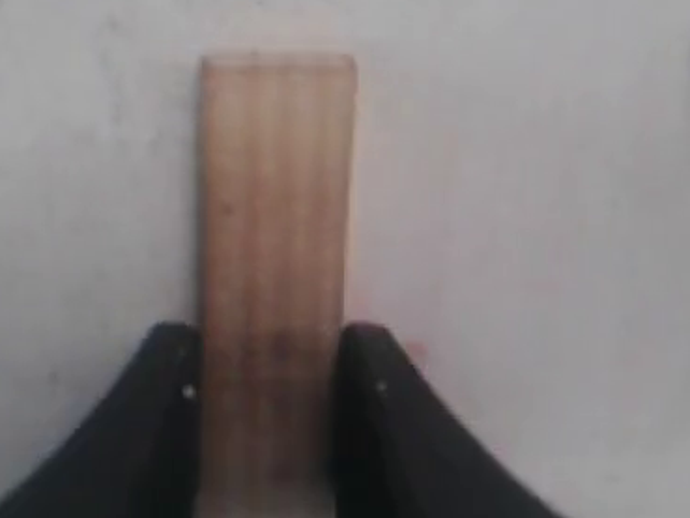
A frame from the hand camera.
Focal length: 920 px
Depth-wise, point (646, 283) exceeds point (290, 146) by 0.02 m.
The camera depth at point (468, 354) is 0.13 m.
Point (578, 184) is at a depth of 0.12 m.
From the lens, point (647, 244) is about 0.12 m away.
From the viewpoint of this photo, point (567, 511) is 0.14 m away.
In the real scene, point (174, 277) and point (578, 184) are separated by 0.05 m, point to point.
The distance between the lens and point (174, 277) is 0.12 m.
